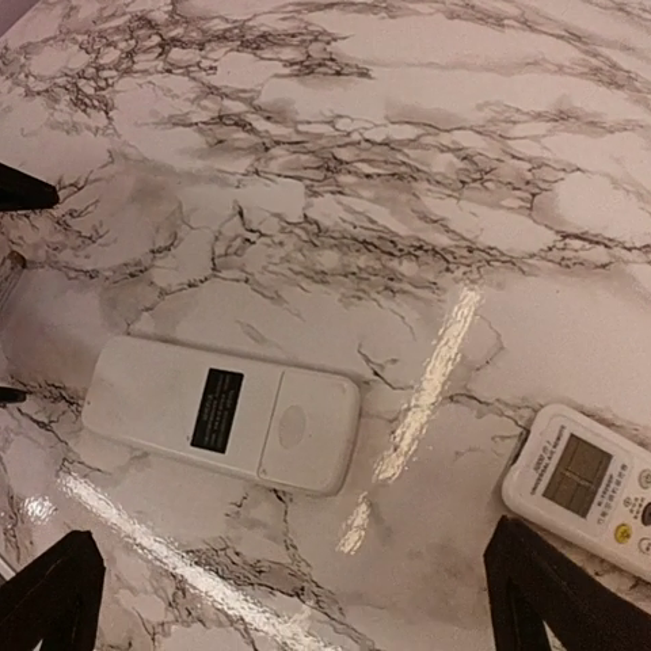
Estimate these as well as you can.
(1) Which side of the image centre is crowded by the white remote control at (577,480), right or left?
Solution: right
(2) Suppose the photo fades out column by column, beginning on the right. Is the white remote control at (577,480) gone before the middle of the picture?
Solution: yes
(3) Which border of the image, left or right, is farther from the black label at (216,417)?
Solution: right
